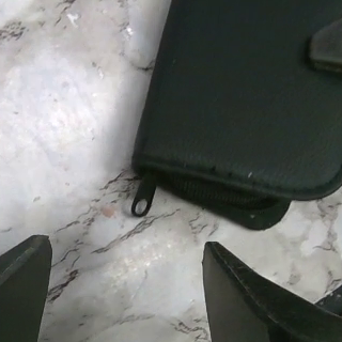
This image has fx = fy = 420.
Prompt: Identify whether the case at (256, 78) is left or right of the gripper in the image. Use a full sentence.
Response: Relative to the gripper, the case at (256, 78) is on the right.

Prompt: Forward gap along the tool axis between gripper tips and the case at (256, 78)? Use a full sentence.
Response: Measured along the approach axis, the fingertips are short of the case at (256, 78) by 7.3 cm.

